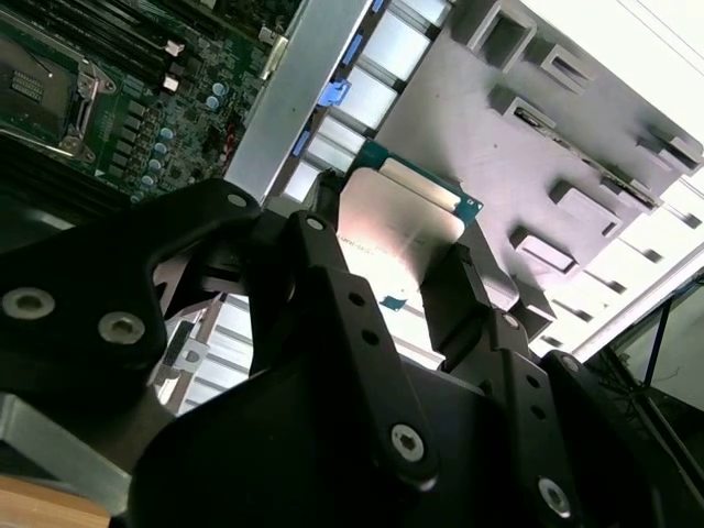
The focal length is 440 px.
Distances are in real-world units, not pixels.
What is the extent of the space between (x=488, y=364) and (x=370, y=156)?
3.07 inches

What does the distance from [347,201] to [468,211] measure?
0.044m

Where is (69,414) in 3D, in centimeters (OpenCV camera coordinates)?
(-3.9, 2.1, 6.0)

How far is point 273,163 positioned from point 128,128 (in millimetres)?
192

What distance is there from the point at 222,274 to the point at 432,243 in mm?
75

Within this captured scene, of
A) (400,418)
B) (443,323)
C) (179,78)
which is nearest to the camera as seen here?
(400,418)

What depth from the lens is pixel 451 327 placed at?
13.2cm

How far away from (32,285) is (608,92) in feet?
1.133

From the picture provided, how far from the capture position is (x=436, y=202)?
149mm

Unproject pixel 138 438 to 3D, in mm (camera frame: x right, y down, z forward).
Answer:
(-31, 25, 62)

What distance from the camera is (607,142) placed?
0.315 metres

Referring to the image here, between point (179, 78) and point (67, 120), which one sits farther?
point (67, 120)

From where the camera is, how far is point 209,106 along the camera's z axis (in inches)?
11.26

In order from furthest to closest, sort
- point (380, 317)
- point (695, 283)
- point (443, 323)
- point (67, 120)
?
point (695, 283) → point (67, 120) → point (443, 323) → point (380, 317)

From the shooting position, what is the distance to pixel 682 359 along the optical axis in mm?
1347

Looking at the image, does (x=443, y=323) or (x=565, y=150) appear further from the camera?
(x=565, y=150)

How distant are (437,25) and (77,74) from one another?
23.6 centimetres

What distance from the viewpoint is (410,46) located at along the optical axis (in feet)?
0.945

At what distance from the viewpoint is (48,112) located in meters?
0.293

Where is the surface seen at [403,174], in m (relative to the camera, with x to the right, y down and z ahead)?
(0.017, -0.029, 0.145)

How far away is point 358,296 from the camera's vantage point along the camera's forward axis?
0.090 metres

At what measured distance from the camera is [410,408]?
0.069 m

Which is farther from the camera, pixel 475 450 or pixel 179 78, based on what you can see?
pixel 179 78
